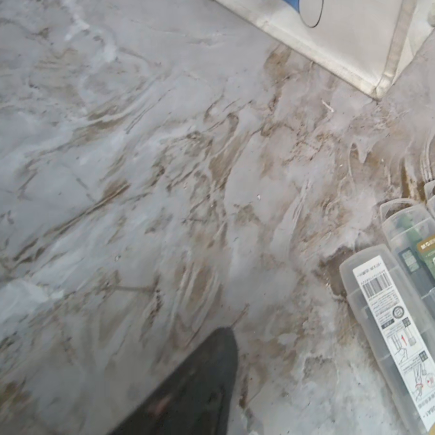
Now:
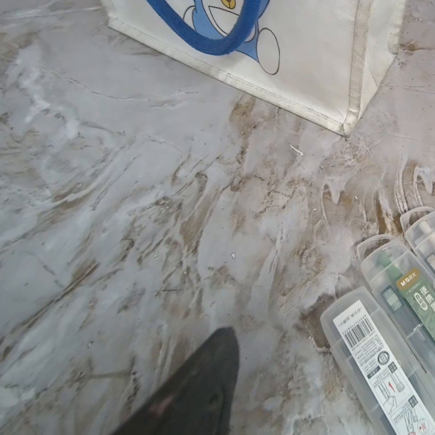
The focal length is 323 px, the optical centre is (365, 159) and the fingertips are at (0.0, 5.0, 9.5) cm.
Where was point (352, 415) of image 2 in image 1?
[361, 362]
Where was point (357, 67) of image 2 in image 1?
[402, 28]
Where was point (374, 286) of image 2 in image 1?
[394, 246]
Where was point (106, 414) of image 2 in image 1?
[130, 323]
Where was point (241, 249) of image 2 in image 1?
[267, 192]
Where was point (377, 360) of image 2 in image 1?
[392, 313]
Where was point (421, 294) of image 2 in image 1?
out of view
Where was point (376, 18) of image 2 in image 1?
out of view
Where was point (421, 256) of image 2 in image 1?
out of view
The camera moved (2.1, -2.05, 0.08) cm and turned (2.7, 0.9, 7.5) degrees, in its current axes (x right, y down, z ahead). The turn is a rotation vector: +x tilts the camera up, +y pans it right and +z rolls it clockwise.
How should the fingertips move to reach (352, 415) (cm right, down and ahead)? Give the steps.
Same point in image 1: (361, 362)
Lens distortion: small
Corrected for the turn = (361, 362) rotated by (-2.7, -0.9, -7.5) degrees = (384, 383)
Parallax in x = 384 − 352 = 32 px
Pixels from centre = 384 − 365 = 19 px
Depth = (focal length × move right − pixels from centre × move ahead) ÷ parallax = (323 × 2.1 − 19 × 0.08) ÷ 32 = (678.3 − 1.52) ÷ 32 = 676.78 ÷ 32 = 21.1 cm
Right of the camera ≈ -0.8 cm
Down from the camera ≈ 15.6 cm
Offset = (right, down, depth) − fingertips = (-0.8, 15.6, 21.1) − (0.0, 5.0, 9.5) = (-0.8, 10.6, 11.6) cm
Between the fingers? no
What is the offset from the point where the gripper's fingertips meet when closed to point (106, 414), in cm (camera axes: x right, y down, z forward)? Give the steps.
Same point in image 1: (130, 323)
Lens distortion: small, but non-square pixels can throw off triangulation
Estimated depth ≈ 20.3 cm
Right of the camera ≈ -16.3 cm
Down from the camera ≈ 15.0 cm
Offset = (right, down, depth) − fingertips = (-16.3, 15.0, 20.3) − (0.0, 5.0, 9.5) = (-16.3, 10.0, 10.8) cm
Between the fingers? no
